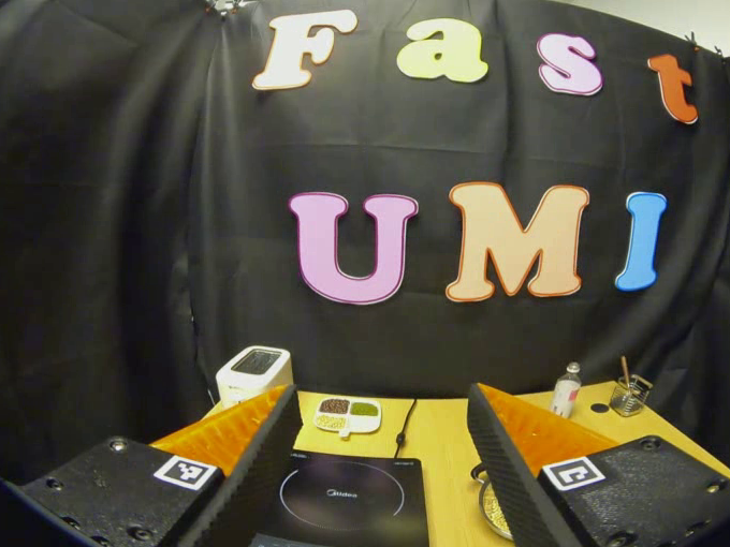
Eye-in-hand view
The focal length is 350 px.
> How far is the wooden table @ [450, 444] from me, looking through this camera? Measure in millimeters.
About 644 mm.
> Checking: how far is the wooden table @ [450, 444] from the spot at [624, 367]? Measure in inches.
About 18.9 in.
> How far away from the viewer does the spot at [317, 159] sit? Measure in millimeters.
About 759 mm.
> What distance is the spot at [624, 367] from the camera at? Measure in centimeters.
About 64.9 cm.
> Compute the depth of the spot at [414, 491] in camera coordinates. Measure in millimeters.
About 461 mm.
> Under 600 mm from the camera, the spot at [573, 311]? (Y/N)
N.
